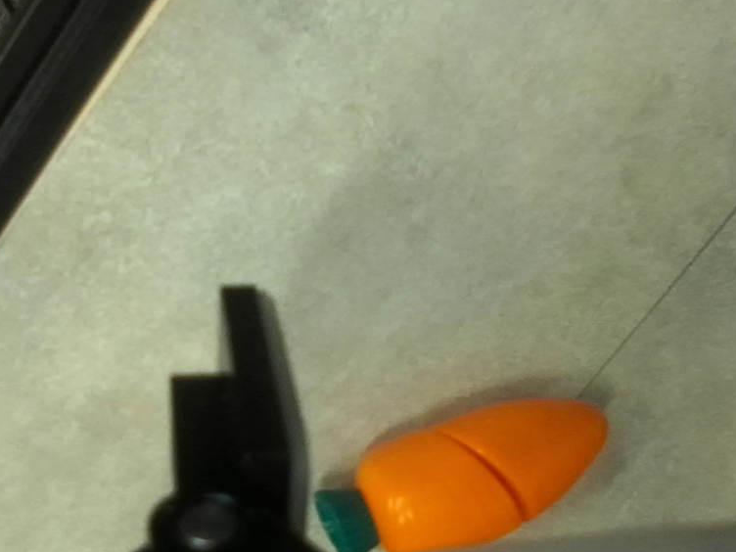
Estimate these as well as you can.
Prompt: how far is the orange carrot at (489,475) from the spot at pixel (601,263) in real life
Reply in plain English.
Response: approx 6.7 centimetres

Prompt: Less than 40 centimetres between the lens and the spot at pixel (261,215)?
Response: yes

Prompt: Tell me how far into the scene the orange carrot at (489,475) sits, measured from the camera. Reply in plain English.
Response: The camera is 27.8 centimetres from the orange carrot at (489,475).

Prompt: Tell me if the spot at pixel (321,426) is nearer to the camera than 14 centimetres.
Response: no

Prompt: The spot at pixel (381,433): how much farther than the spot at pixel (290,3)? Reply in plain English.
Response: By about 5.8 centimetres.

